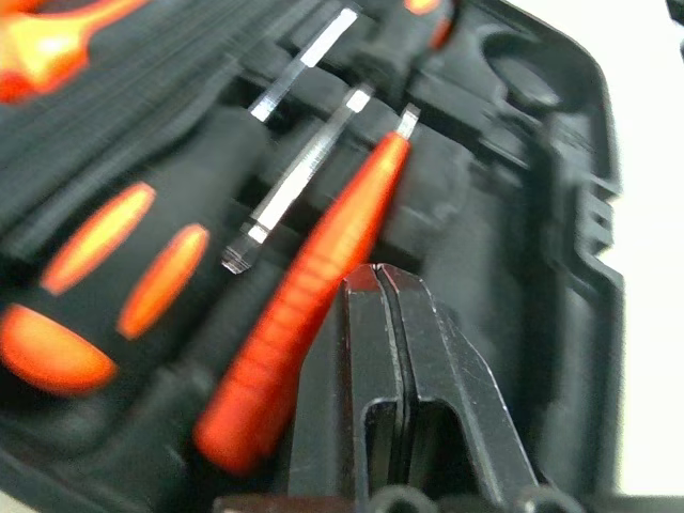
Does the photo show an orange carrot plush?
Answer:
No
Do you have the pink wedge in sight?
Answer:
No
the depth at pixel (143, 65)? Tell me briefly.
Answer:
I'd say 11.5 cm.
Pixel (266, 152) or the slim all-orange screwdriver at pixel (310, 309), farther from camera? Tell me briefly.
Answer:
Pixel (266, 152) lies farther out.
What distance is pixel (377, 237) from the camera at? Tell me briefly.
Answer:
The depth is 11.9 cm.
